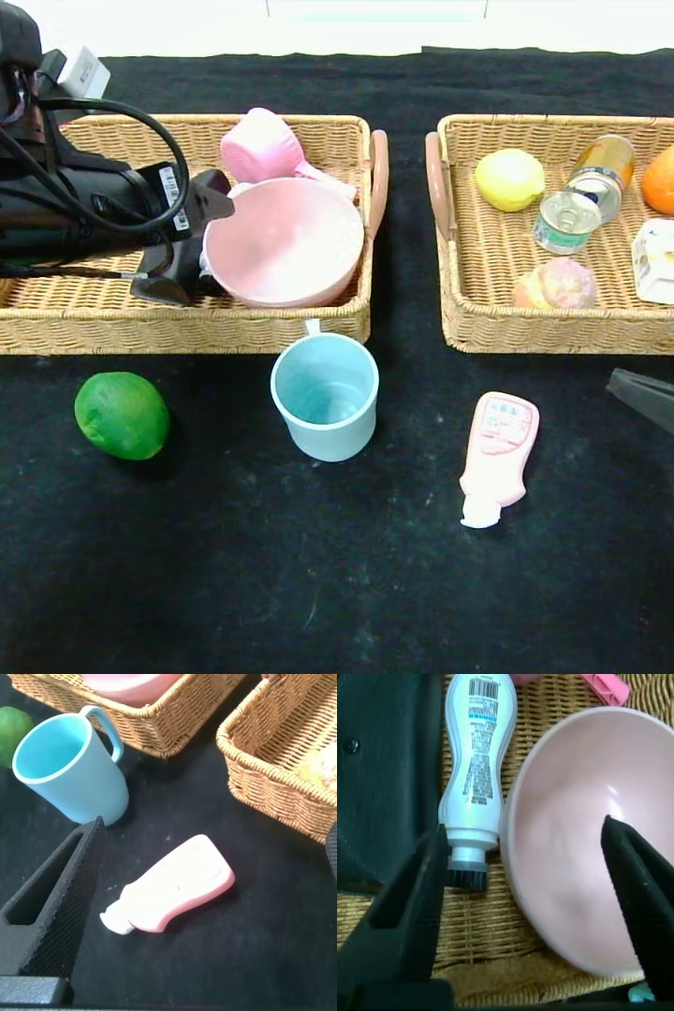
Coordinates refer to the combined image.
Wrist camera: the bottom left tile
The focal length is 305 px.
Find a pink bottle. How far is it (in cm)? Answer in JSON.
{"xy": [172, 884], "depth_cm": 25.0}
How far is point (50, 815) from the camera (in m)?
0.36
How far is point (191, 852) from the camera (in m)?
0.26
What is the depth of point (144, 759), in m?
0.36
